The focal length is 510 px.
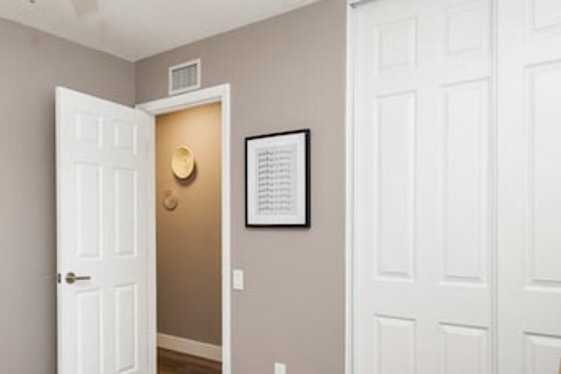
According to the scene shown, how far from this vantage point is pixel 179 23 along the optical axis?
3274 mm

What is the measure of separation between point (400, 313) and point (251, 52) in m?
1.80

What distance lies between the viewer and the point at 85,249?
125 inches

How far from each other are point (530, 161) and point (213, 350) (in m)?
3.40

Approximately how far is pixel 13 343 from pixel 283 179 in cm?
195

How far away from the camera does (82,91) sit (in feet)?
11.7

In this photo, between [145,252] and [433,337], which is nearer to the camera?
[433,337]

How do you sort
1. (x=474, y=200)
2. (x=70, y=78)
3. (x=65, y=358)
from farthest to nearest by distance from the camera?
1. (x=70, y=78)
2. (x=65, y=358)
3. (x=474, y=200)

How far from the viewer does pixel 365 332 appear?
2.76 metres

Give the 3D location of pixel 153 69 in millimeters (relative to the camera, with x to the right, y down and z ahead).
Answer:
(-944, -857, 3821)

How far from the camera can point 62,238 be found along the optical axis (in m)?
3.03

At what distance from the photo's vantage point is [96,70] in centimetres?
366

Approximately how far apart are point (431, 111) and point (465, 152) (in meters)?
0.27

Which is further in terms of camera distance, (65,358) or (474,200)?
(65,358)

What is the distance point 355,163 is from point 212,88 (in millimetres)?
1147

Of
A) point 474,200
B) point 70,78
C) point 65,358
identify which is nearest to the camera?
point 474,200

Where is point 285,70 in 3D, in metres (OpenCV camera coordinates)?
(0.02, -0.67, 3.13)

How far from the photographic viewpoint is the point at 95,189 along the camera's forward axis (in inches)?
130

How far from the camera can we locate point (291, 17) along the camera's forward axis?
3.14m

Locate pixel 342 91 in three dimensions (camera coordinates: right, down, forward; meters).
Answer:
(0.33, -0.51, 2.90)

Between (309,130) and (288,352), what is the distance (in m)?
1.30

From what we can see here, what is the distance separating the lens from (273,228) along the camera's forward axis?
3093 mm

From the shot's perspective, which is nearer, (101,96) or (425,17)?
(425,17)
